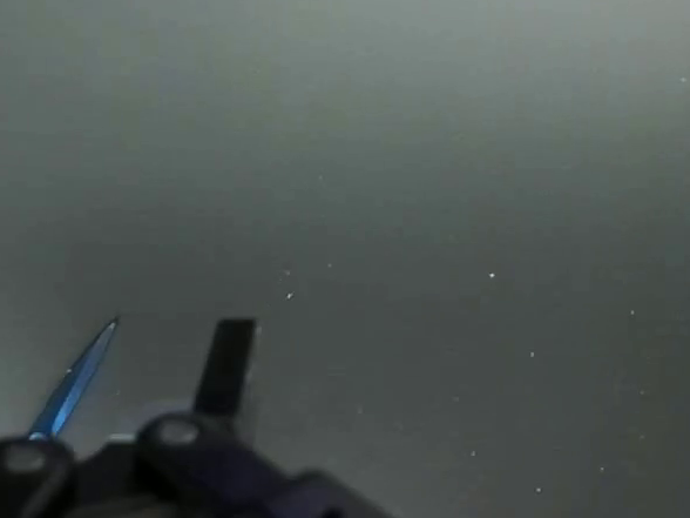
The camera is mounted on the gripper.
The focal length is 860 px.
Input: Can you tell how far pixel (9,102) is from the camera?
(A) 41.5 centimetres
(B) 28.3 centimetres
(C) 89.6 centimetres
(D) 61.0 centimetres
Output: A
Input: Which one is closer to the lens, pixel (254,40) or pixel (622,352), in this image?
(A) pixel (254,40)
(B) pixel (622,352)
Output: A
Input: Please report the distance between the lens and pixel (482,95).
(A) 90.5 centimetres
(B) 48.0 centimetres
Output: B
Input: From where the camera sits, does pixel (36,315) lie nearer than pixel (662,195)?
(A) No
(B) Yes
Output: B
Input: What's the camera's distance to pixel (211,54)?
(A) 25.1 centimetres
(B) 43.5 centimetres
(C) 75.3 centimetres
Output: B
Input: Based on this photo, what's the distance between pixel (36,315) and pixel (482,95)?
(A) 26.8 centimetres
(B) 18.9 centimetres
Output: A
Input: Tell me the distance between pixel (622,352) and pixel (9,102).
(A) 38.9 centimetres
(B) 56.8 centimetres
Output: A
